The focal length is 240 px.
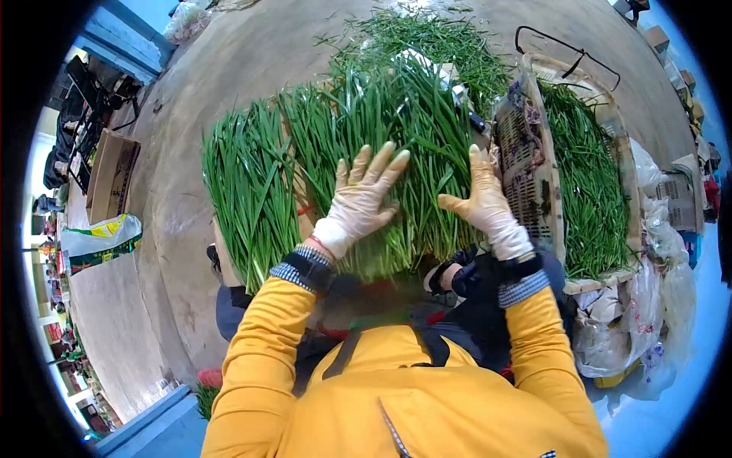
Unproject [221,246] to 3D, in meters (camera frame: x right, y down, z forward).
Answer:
(-0.366, 0.039, 0.447)

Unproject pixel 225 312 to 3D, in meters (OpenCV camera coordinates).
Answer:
(-0.383, 0.204, 0.458)

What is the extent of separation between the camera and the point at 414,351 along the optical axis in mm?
316

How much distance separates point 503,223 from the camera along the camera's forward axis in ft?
1.02

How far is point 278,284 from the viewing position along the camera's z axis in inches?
11.25

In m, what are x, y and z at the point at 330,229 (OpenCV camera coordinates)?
(-0.073, 0.000, 0.333)

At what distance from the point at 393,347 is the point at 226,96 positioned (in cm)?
132.3

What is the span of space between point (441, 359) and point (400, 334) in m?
0.09

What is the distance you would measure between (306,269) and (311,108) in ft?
1.06

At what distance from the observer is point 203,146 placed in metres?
0.44

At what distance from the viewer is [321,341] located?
19.19 inches

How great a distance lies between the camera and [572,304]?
771 mm

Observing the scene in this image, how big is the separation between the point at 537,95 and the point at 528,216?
1.113 ft

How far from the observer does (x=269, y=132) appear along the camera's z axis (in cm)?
43.1

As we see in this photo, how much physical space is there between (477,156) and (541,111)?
290mm

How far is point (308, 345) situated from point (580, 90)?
1188 millimetres

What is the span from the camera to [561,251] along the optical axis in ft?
1.37

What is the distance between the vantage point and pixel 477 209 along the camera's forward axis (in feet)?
1.09
